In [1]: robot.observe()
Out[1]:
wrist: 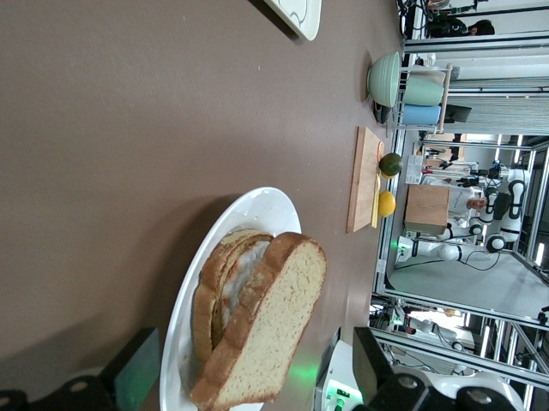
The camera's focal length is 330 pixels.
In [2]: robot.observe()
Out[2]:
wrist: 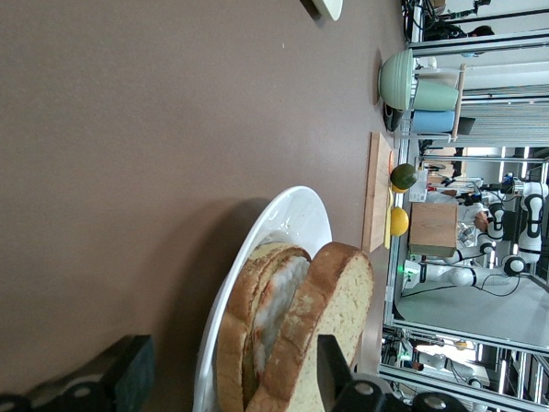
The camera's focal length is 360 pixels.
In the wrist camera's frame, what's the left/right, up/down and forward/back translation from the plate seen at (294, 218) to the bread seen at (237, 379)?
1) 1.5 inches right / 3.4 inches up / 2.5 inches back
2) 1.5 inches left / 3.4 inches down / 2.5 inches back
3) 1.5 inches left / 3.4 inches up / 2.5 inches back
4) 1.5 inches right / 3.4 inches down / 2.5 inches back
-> 2)
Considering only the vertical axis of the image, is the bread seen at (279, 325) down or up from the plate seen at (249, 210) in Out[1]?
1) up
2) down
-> 2)
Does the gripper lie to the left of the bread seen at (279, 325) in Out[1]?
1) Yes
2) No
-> 1)
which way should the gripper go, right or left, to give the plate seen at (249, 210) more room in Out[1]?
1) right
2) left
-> 1)
